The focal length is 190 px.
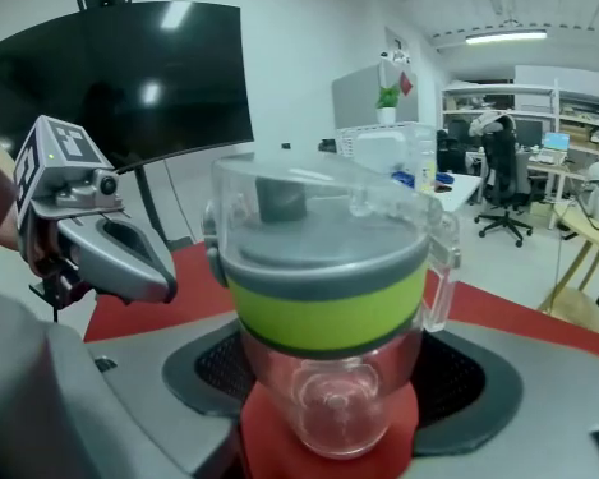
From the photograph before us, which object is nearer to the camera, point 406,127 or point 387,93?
point 406,127

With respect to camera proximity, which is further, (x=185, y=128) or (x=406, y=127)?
(x=185, y=128)

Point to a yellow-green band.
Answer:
(327,322)

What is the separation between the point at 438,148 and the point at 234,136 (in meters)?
2.334

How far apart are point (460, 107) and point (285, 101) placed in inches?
128.33

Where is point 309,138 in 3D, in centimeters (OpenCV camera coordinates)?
(6.0, -80.1, 142.0)

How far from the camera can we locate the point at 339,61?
126.6cm

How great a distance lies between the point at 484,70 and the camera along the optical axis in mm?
1847

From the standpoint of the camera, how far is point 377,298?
63 mm

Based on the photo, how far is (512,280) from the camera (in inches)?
34.31

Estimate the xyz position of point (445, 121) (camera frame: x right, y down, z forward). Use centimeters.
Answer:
(245.5, -203.3, 236.2)

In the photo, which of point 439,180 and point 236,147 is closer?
point 439,180

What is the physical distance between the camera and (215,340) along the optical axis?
83 millimetres

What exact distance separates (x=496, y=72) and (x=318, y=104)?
4263 millimetres

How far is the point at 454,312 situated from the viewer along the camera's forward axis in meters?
0.208

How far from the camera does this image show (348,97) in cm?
124.1

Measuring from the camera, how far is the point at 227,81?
2.312 ft

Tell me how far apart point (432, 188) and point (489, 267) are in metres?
1.247
